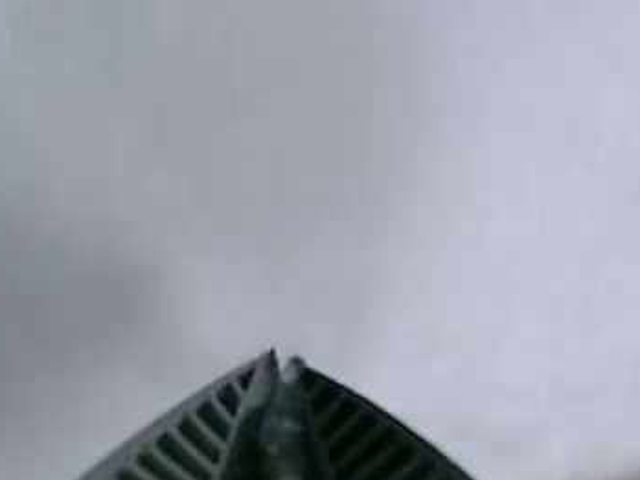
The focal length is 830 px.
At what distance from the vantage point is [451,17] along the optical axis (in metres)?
0.147

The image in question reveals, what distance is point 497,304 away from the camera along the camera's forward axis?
149 mm

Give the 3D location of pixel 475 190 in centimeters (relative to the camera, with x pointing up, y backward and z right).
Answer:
(0.9, -14.8, 2.8)

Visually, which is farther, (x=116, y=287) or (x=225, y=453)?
(x=116, y=287)

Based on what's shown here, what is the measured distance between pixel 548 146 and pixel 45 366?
0.097m

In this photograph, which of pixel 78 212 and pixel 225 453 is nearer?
pixel 225 453

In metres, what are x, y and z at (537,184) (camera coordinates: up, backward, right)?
(0.010, -0.149, 0.039)

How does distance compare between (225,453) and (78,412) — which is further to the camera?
(78,412)

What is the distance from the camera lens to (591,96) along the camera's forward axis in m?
0.149

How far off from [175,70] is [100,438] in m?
0.065

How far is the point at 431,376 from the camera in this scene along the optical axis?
0.486 feet

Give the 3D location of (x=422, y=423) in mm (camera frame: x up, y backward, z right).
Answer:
(-33, -148, 18)

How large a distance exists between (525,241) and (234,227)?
0.052m

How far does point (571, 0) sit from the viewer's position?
0.148m

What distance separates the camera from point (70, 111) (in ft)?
0.472

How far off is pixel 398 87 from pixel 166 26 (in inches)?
1.64

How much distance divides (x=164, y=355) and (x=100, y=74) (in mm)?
50

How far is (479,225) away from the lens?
5.83 inches

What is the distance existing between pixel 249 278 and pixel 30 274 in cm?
3.8

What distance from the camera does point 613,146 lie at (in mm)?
149

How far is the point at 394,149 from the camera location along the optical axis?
0.147 meters
